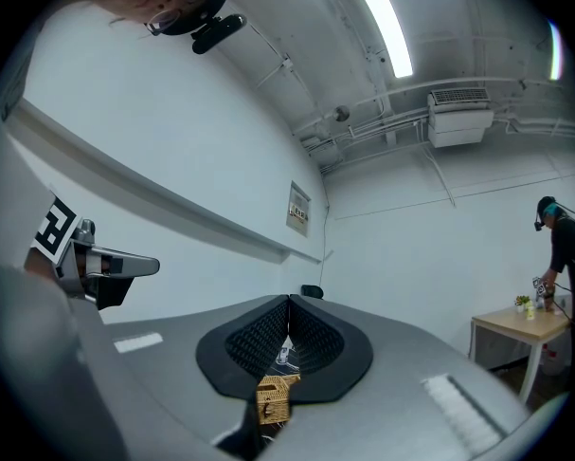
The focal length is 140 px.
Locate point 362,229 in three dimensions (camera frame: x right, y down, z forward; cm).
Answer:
(97.5, -1.5, 173.1)

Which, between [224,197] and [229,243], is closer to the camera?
[224,197]

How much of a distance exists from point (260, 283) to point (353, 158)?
7.379ft

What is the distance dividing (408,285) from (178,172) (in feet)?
7.016

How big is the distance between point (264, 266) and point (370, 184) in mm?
1809

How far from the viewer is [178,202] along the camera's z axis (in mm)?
715

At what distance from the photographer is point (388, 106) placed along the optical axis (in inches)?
46.37

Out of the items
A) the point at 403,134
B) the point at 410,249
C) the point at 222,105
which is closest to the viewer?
the point at 222,105

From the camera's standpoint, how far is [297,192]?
166.0 cm

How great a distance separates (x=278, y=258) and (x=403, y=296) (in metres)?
1.391

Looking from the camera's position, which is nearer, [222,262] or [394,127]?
[222,262]

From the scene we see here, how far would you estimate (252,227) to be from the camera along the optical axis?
1008mm

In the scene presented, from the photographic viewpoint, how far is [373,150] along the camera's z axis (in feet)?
6.216

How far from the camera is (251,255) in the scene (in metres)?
1.161

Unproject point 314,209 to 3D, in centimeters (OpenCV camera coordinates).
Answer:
(36.4, -28.3, 185.4)

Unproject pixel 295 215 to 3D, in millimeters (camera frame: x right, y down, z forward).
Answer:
(82, -160, 1540)

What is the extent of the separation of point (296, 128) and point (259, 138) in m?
0.783

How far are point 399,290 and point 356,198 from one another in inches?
51.81

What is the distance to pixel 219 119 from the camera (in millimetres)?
834

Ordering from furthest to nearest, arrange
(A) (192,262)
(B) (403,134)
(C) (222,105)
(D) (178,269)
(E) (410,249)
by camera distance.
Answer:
(B) (403,134) > (E) (410,249) > (C) (222,105) > (A) (192,262) > (D) (178,269)

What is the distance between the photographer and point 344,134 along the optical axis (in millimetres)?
1615

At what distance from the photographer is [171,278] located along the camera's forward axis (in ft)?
2.187

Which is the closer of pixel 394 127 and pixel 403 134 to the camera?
pixel 394 127
